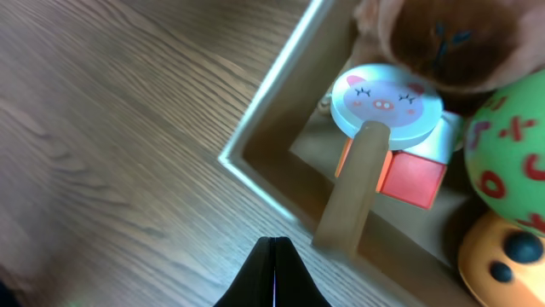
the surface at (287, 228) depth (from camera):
22 cm
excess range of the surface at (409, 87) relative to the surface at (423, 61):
2 cm
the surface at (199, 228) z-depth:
24 cm
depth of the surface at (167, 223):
25 cm
